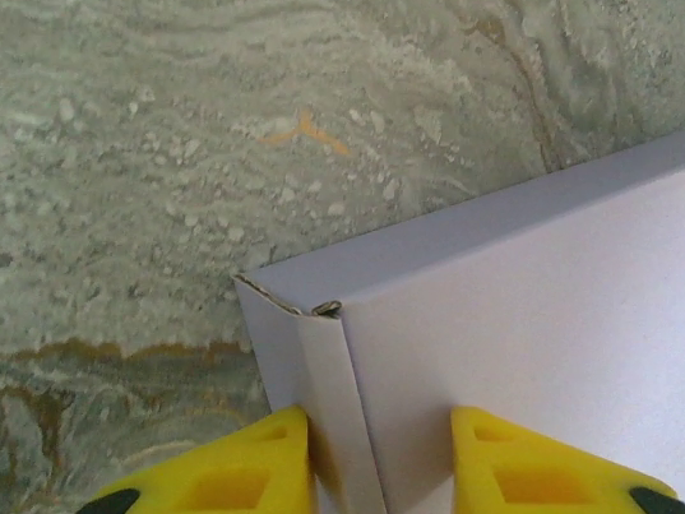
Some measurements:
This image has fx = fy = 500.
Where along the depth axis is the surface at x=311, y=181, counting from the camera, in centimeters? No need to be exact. 12cm.
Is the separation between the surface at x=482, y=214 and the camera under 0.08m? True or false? False
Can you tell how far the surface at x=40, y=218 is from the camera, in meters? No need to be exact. I'd say 0.09m.
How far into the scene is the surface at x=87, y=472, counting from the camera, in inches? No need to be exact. That's 4in.
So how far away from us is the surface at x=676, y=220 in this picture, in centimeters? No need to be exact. Approximately 12cm.
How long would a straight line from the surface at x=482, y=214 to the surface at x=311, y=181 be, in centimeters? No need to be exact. It comes to 4cm.
